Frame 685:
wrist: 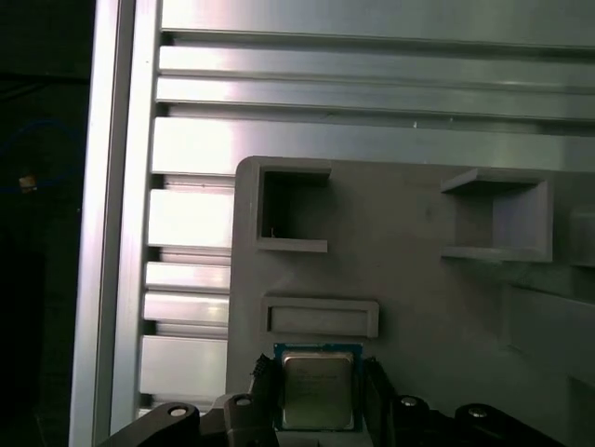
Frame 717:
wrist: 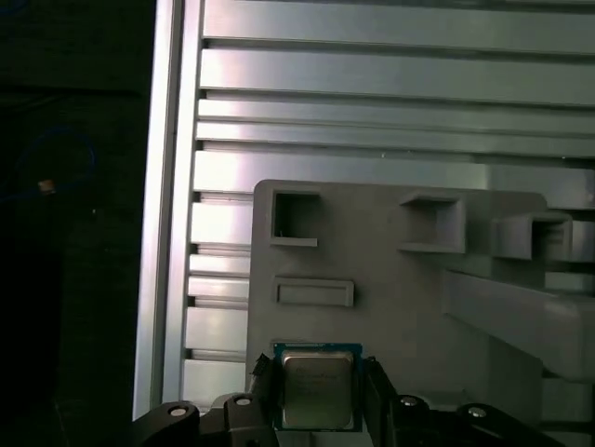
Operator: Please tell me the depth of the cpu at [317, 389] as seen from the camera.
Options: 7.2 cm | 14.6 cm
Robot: 14.6 cm
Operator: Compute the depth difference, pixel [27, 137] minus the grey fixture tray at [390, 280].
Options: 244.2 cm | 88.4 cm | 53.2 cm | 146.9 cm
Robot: 88.4 cm
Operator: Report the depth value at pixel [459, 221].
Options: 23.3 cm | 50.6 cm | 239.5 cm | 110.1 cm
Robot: 23.3 cm
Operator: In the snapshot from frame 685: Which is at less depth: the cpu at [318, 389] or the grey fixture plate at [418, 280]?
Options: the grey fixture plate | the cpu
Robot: the cpu
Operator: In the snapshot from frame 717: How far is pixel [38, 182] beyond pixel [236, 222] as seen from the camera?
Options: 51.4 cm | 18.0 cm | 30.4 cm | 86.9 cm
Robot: 86.9 cm
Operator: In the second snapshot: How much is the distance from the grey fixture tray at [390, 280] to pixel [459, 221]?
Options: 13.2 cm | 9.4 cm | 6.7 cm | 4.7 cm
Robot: 6.7 cm
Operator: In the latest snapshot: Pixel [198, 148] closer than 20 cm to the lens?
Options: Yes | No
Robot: No
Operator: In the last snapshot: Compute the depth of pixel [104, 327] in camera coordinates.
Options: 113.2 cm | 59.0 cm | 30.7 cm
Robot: 113.2 cm
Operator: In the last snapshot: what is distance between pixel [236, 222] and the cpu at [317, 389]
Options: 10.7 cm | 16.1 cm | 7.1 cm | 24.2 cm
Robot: 16.1 cm
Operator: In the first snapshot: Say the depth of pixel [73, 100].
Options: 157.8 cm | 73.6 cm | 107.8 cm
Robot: 107.8 cm
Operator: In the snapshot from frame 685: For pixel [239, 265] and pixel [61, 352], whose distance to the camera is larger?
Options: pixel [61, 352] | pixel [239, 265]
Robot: pixel [61, 352]
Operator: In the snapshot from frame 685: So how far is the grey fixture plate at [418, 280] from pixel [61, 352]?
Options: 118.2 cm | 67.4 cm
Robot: 118.2 cm
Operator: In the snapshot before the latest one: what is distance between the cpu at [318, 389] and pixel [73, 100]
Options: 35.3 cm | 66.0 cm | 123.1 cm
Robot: 123.1 cm
